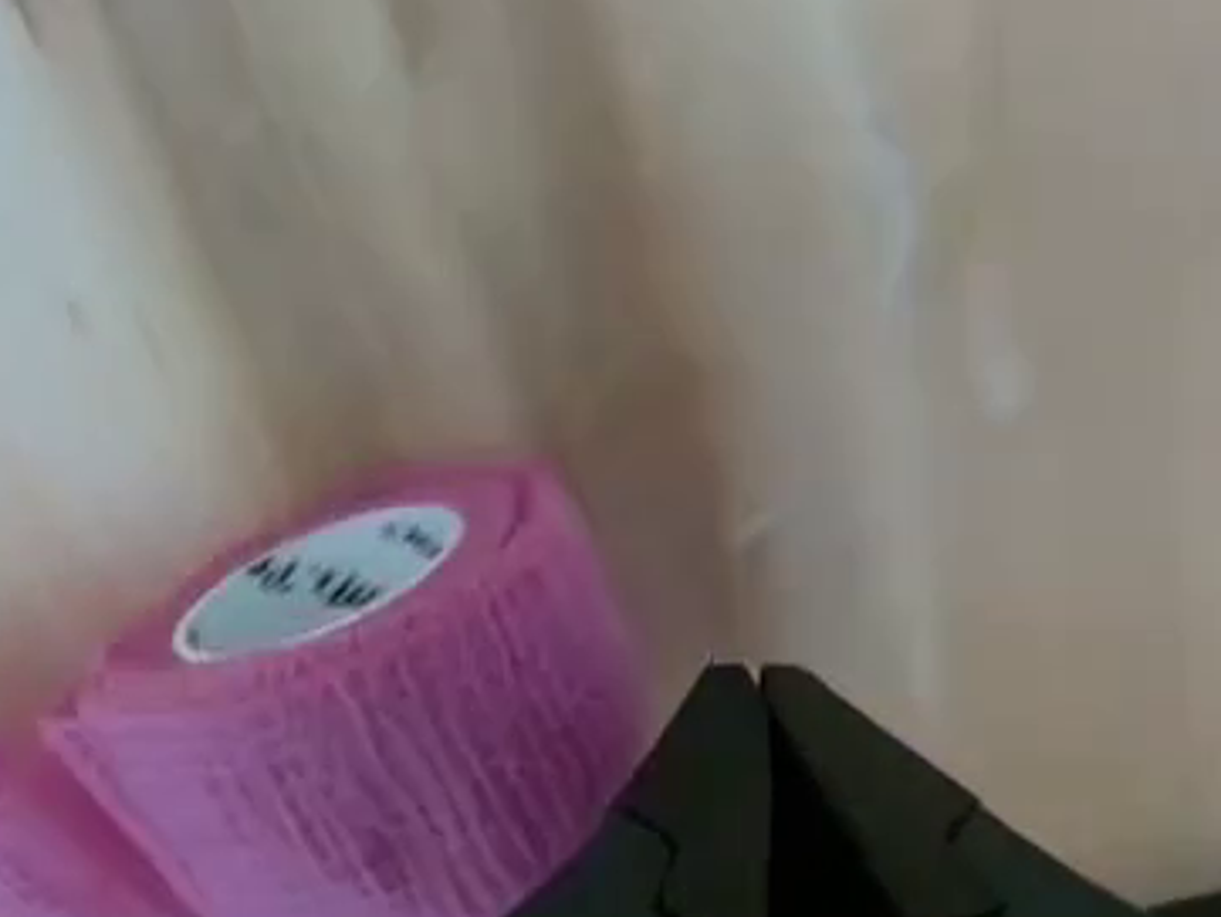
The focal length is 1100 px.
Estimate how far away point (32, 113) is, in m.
0.11
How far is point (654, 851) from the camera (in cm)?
6.8
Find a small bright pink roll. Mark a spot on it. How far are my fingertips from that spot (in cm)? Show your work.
Where the fingertips would meet: pixel (759, 731), depth ≈ 10.9 cm
Small bright pink roll: pixel (346, 735), depth ≈ 10.7 cm
Ahead = object depth − fingertip depth = 10.7 − 10.9 = -0.2 cm
Right of the fingertips ≈ -4.0 cm
Down from the fingertips ≈ 0.0 cm
Distance = √(ahead² + right² + down²) = √((-0.2)² + (-4.0)² + 0.0²) = 4.0 cm
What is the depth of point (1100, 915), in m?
0.06
